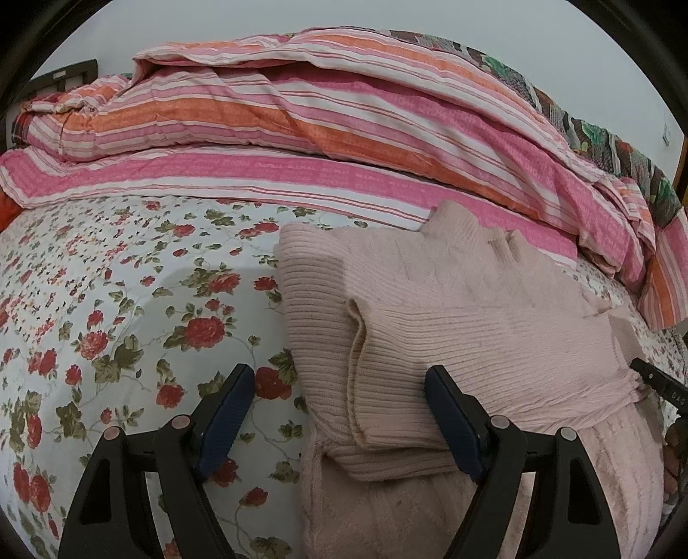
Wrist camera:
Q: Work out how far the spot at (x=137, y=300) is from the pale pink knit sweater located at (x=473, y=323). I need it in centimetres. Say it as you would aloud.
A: Twenty-one centimetres.
